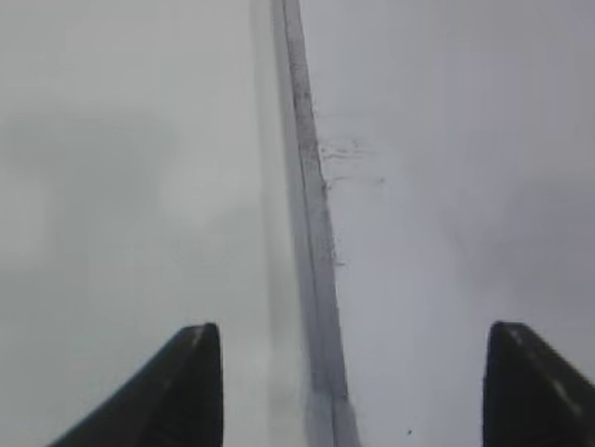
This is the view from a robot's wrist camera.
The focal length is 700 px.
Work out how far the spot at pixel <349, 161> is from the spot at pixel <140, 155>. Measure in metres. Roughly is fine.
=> approx. 0.12 metres
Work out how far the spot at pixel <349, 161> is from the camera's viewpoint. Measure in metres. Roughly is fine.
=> approx. 0.39 metres
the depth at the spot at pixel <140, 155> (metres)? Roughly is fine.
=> approx. 0.40 metres
